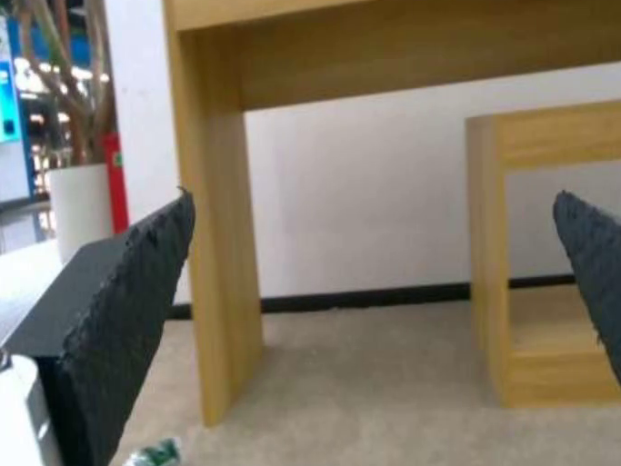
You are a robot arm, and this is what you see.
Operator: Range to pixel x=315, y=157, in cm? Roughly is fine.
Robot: approx. 153 centimetres
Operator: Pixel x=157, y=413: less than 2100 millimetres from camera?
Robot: yep
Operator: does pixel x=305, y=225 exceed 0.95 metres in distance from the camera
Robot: yep
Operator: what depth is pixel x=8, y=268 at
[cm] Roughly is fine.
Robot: approx. 308 centimetres
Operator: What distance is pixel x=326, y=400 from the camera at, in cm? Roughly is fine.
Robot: approx. 105 centimetres
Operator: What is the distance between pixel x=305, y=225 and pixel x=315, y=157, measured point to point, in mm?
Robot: approx. 182 millimetres
